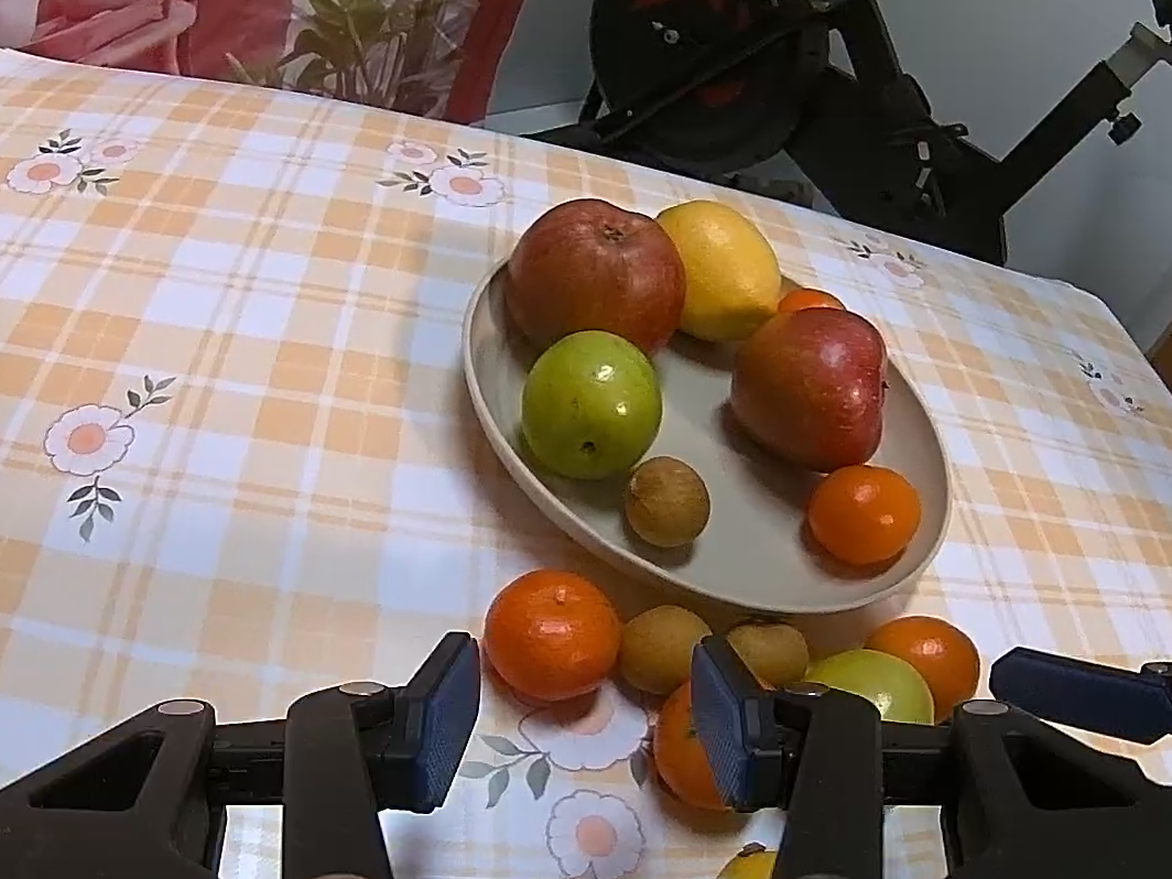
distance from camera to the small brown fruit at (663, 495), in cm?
Looking through the camera, the small brown fruit at (663, 495) is about 25.3 centimeters away.

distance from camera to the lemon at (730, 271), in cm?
Looking through the camera, the lemon at (730, 271) is about 31.6 centimeters away.

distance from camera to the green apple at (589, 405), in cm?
Looking through the camera, the green apple at (589, 405) is about 25.1 centimeters away.

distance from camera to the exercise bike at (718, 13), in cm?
Looking through the camera, the exercise bike at (718, 13) is about 120.5 centimeters away.

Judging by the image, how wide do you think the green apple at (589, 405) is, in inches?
For the green apple at (589, 405), the width is 1.7 inches.

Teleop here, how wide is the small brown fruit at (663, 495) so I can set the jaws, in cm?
The breadth of the small brown fruit at (663, 495) is about 2.7 centimeters.

